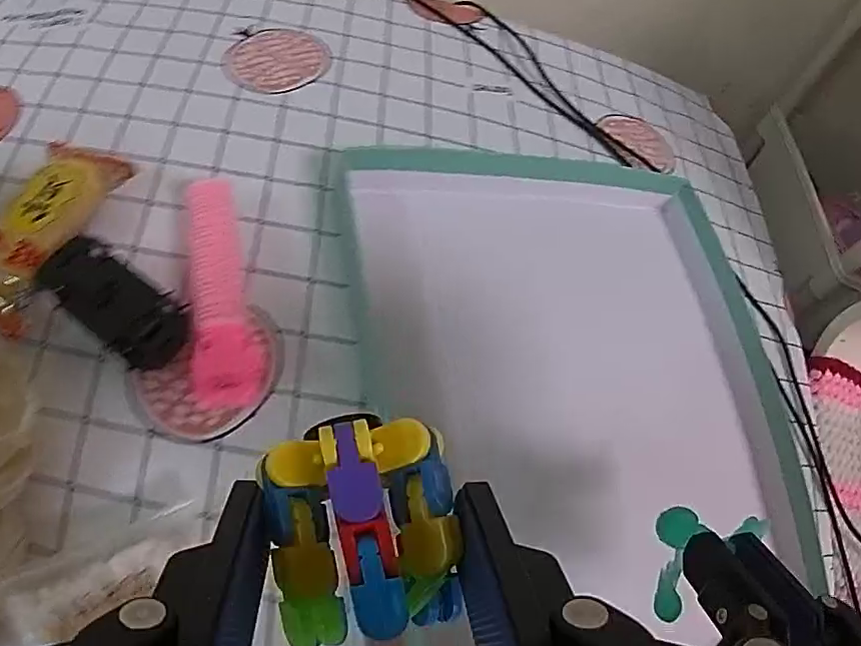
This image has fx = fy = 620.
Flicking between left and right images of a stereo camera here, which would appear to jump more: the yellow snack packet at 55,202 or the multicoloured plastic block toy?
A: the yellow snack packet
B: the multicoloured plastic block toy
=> B
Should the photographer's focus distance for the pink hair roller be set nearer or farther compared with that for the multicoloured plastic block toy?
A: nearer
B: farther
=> B
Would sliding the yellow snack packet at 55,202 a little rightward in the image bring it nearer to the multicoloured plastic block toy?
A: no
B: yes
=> B
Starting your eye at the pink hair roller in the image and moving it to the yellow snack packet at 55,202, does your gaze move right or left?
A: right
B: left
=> B
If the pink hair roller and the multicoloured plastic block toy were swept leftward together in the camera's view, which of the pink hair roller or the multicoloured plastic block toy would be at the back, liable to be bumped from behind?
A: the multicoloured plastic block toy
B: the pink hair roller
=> A
